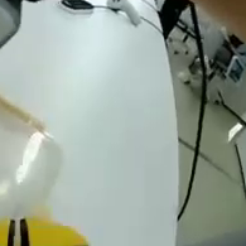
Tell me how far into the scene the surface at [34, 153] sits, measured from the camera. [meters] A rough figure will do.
About 0.26 meters
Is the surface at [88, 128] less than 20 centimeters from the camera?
No
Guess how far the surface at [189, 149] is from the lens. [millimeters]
About 2157 millimeters
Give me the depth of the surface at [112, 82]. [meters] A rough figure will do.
About 0.45 meters
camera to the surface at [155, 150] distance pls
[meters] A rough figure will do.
About 0.39 meters
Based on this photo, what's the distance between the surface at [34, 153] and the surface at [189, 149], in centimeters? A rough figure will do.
About 202 centimeters
